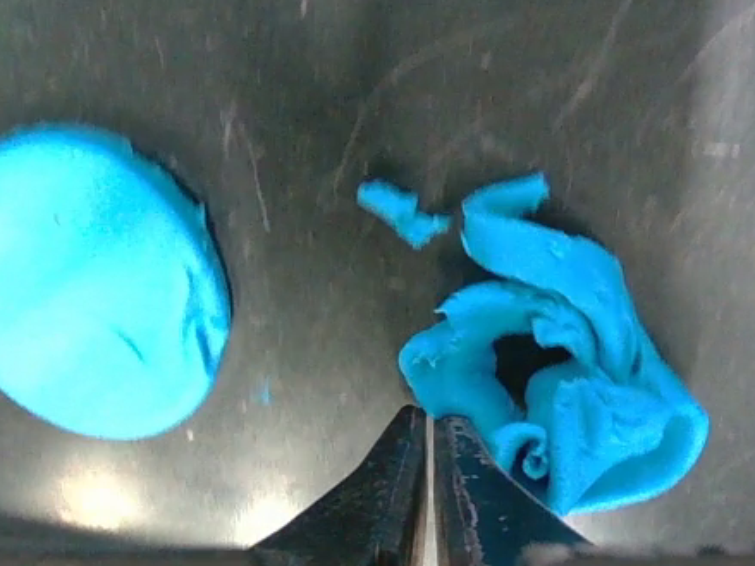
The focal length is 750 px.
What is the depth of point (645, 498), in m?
0.15
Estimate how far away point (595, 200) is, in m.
0.13
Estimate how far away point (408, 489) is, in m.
0.11
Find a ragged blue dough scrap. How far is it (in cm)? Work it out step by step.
Position in the image: (601, 444)
Opposite edges: (476, 284), (665, 491)
Apparent span = √((665 − 476)² + (491 − 284)²) = 280 px
Physical span ≈ 5.5 cm
Distance = focal length × physical span ÷ apparent span = 750 × 5.5 ÷ 280 = 14.7 cm
